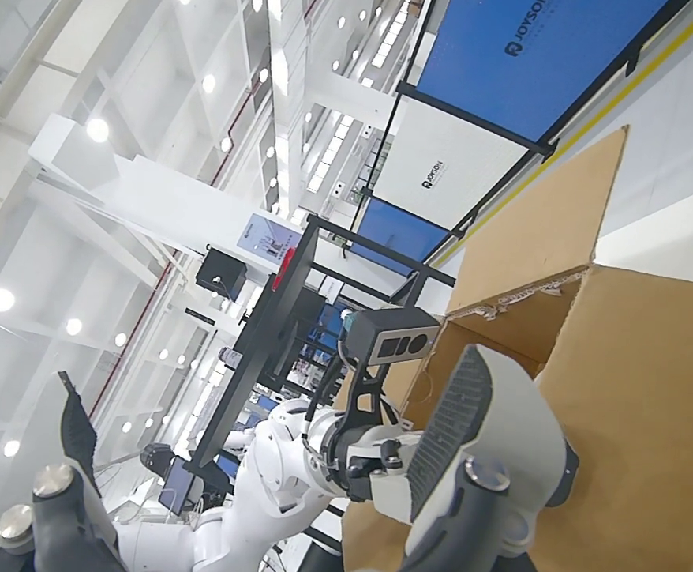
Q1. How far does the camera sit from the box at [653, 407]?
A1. Close to 27.3 centimetres.

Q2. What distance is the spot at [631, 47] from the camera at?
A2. Around 231.9 centimetres.

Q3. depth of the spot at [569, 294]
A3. Around 36.2 centimetres.

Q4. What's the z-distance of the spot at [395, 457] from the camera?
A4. About 26.4 centimetres from the camera.

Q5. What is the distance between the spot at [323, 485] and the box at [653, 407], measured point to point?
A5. Roughly 24.9 centimetres in a straight line.

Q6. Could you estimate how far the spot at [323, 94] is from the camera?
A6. 614.8 centimetres from the camera.

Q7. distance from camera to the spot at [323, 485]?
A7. It's about 32.5 centimetres away.

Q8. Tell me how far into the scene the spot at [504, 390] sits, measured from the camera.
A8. Roughly 8.6 centimetres.

